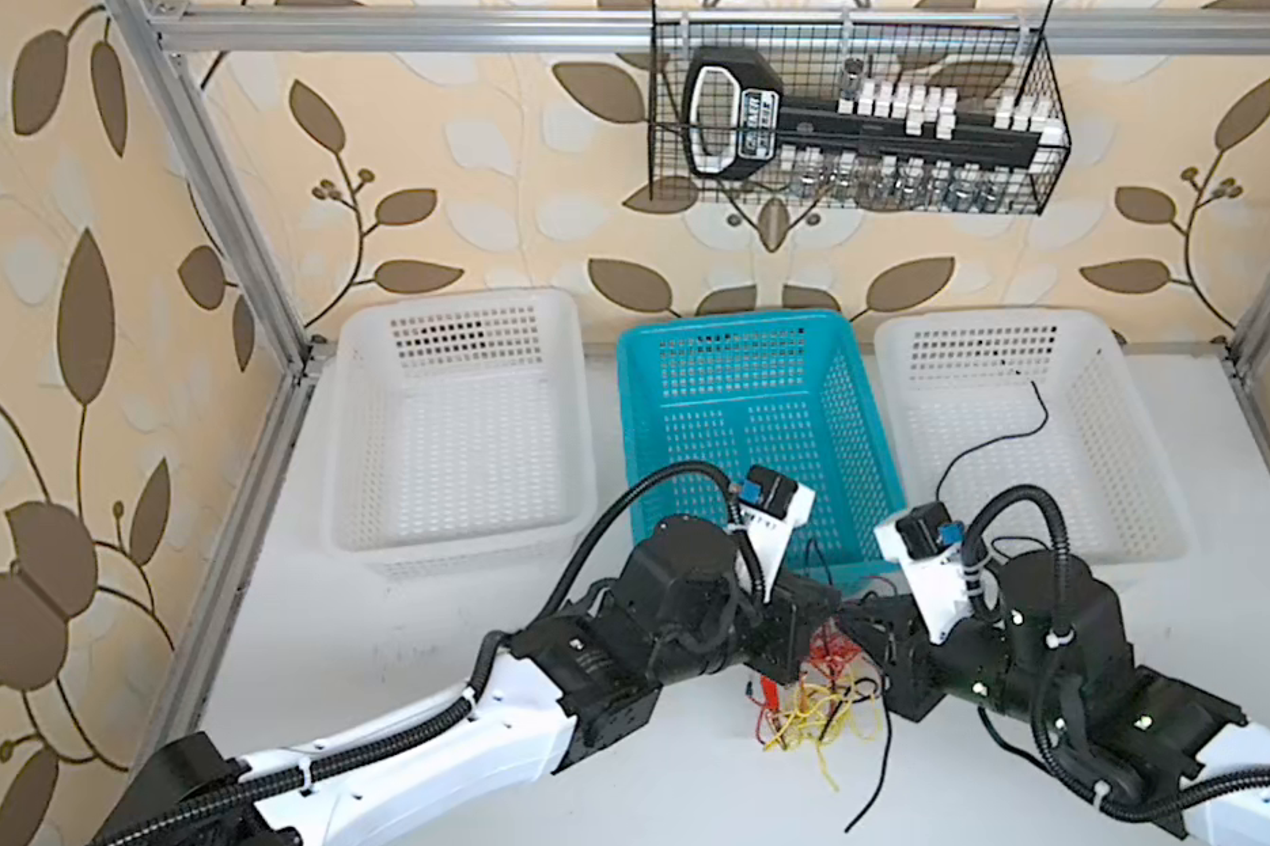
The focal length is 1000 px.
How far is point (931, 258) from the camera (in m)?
1.157
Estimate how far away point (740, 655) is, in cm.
69.4
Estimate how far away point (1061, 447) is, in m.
1.136
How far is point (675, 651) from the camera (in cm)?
65.3
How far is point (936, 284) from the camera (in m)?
1.183
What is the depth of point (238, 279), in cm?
114.6
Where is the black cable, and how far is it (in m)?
(1031, 432), 1.123 m
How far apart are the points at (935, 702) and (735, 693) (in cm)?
20.5
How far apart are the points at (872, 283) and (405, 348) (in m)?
0.552
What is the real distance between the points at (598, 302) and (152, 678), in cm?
61.8
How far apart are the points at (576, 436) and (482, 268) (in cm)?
28.4
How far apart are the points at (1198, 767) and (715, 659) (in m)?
0.297
